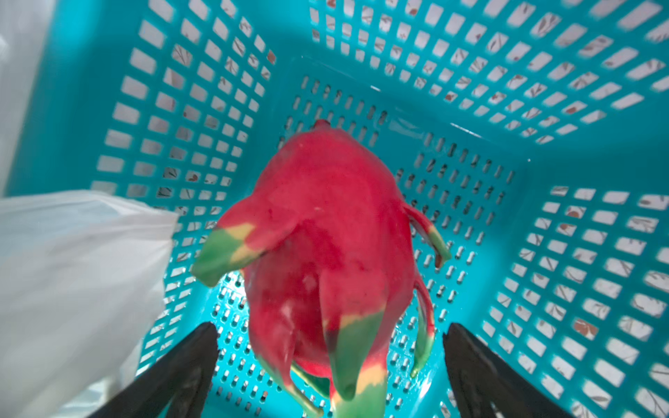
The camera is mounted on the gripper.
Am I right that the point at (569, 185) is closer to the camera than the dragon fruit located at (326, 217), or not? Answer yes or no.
No.

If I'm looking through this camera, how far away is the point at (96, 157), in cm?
9.3

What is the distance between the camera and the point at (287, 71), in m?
0.169

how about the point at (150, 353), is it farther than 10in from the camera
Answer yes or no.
No.

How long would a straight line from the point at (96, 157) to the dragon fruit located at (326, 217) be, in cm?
9.5

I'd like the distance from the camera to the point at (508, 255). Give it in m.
0.165

